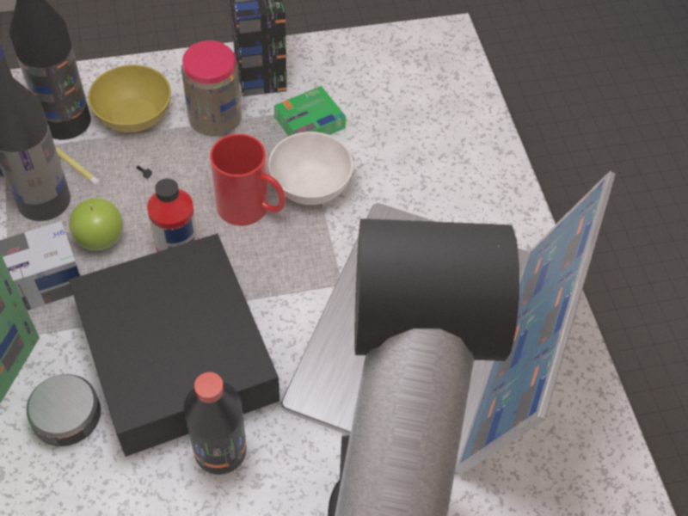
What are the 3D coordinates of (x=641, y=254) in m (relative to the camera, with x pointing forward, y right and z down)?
(2.118, 0.655, -0.009)

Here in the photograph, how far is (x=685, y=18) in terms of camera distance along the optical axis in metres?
2.552

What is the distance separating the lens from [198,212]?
1379 millimetres

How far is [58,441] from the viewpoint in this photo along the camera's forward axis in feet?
3.801

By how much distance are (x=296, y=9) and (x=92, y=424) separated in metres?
1.603

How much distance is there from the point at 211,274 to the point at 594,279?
3.596 ft

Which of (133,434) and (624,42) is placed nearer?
(133,434)

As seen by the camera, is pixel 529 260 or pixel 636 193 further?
pixel 636 193

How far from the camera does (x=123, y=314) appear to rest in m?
1.204

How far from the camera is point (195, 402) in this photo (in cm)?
105.2

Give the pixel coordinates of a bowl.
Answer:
(130,97)

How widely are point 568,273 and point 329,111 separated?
501 millimetres

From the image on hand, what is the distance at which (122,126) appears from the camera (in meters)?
1.410

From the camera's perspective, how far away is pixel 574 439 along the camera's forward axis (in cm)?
120.4

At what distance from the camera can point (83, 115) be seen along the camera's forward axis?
1.437 metres

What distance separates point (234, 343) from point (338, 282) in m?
0.190

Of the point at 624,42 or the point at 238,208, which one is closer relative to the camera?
the point at 238,208

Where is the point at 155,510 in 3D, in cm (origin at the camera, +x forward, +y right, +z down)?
(113.5, -22.2, 29.7)
